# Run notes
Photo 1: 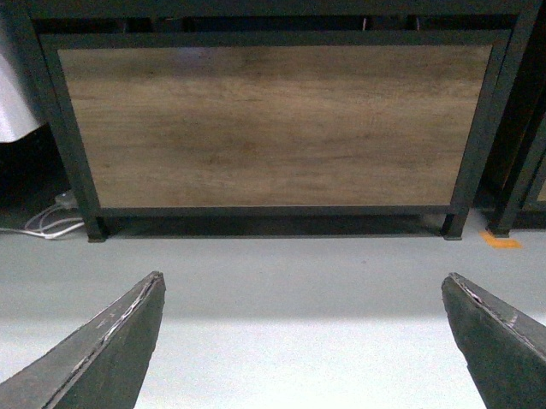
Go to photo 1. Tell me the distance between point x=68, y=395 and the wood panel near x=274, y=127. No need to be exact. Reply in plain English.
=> Looks like 77 centimeters.
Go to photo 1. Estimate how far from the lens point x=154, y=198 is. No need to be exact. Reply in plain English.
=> 90 centimeters, roughly.
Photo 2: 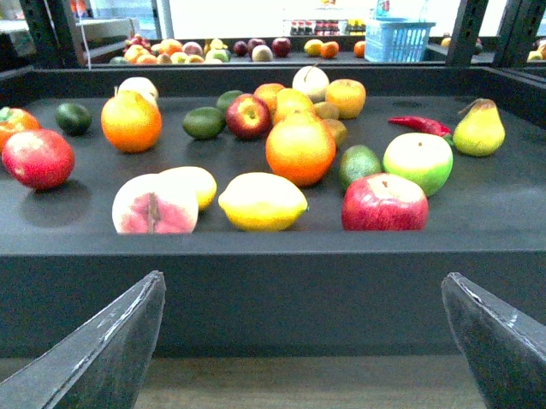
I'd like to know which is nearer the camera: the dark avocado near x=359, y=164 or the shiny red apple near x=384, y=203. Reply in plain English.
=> Pretty sure it's the shiny red apple.
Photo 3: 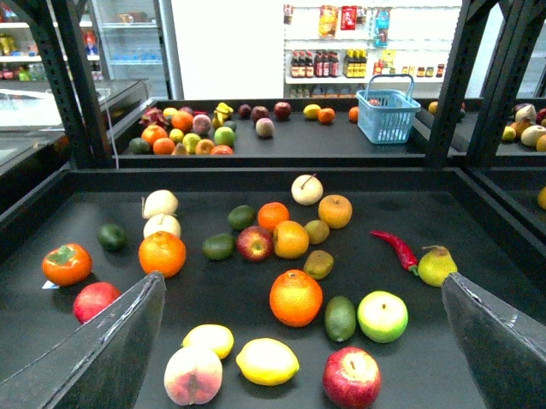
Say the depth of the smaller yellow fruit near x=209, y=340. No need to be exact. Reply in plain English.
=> I'd say 54 centimeters.
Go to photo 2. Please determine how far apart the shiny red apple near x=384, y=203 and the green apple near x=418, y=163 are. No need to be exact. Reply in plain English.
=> Estimated: 14 centimeters.
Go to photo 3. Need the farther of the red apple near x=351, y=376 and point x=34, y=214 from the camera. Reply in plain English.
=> Point x=34, y=214 is the more distant one.
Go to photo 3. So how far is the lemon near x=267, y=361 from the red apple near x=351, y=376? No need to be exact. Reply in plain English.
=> Roughly 12 centimeters in a straight line.
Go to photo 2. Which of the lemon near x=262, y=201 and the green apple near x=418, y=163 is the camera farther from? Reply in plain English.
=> The green apple.
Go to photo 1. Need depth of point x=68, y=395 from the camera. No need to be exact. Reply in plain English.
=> About 6 centimeters from the camera.
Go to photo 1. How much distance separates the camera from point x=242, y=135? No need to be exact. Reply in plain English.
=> 81 centimeters.
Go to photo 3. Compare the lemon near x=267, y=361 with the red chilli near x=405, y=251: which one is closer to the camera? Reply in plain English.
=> The nearer one is the lemon.
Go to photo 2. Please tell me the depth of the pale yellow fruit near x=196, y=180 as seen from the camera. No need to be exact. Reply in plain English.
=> Roughly 39 centimeters.
